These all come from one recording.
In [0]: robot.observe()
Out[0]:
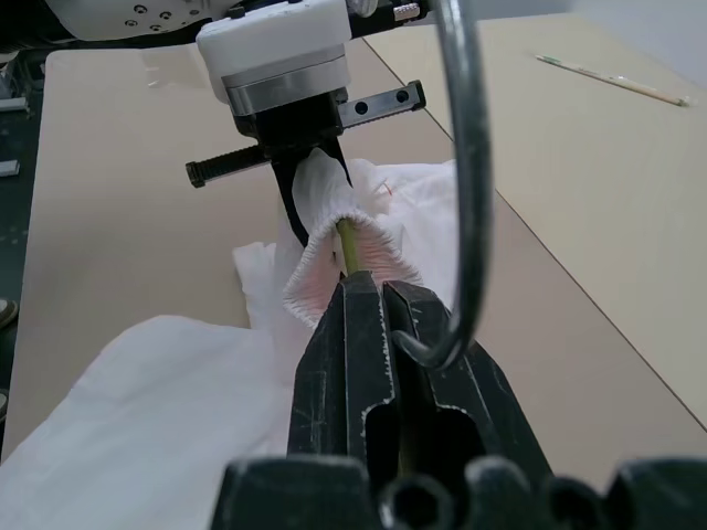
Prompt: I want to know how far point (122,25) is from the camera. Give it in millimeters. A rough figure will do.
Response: 232 mm

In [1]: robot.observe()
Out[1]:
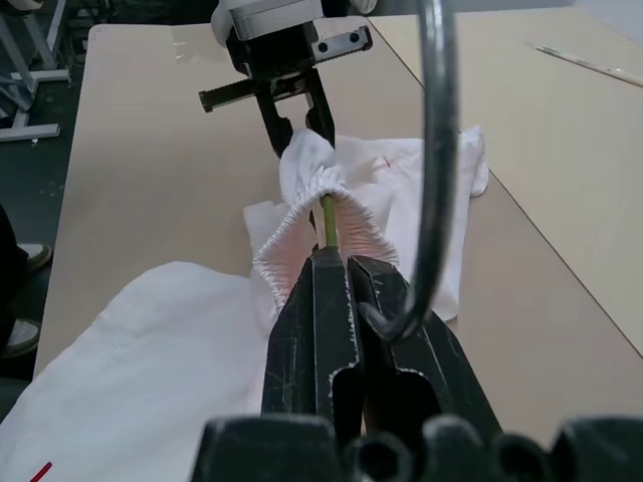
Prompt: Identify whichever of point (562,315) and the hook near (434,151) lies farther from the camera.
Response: point (562,315)

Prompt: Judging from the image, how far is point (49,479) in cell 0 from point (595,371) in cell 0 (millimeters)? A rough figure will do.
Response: 333 mm

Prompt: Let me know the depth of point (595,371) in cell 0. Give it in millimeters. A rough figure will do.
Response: 293 mm

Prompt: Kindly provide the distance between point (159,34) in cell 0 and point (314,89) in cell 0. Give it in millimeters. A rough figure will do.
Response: 151 mm

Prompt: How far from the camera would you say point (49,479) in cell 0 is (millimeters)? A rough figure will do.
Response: 223 mm

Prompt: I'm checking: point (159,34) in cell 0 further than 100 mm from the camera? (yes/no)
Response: yes

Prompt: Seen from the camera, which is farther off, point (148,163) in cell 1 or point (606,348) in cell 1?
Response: point (148,163) in cell 1

